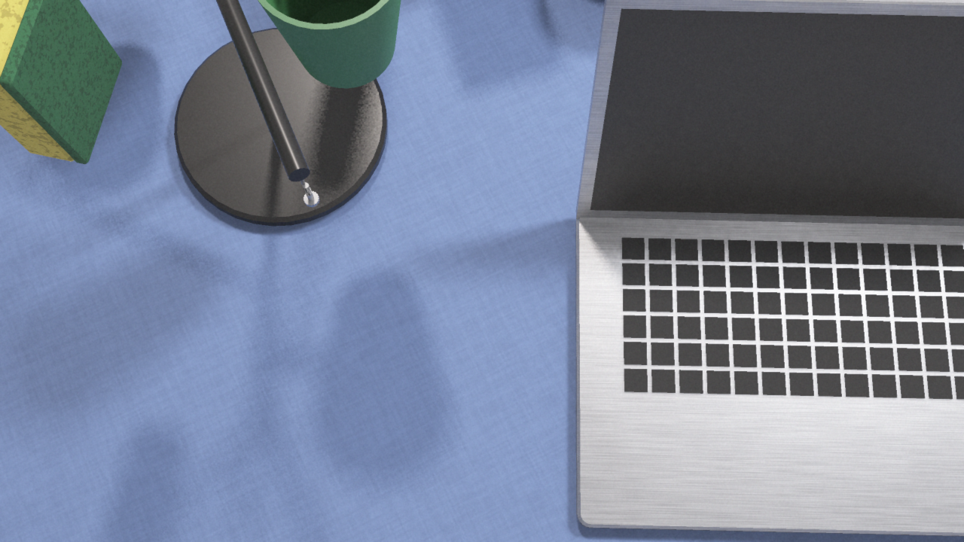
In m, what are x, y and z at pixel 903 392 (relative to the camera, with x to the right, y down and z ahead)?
(0.289, 0.083, 0.719)

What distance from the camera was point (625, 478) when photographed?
0.703 metres

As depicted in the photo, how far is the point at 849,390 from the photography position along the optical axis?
2.361 ft

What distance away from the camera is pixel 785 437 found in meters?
0.711

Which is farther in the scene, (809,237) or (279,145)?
(809,237)

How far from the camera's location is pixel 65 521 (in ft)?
2.311

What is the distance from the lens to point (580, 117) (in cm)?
78.9

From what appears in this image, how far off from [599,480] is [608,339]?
9.7cm

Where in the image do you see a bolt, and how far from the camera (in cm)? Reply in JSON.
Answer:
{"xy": [310, 196], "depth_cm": 48.7}

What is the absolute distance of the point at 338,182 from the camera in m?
0.758

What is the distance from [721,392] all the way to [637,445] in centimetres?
6.9

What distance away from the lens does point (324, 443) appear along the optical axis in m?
0.720

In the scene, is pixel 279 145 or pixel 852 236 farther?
pixel 852 236

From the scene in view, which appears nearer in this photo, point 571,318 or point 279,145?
point 279,145

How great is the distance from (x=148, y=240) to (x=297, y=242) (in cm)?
10.7

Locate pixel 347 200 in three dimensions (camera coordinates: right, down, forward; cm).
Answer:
(-9.8, -5.1, 76.4)

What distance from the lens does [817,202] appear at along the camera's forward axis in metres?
0.735

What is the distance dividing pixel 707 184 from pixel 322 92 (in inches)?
11.36
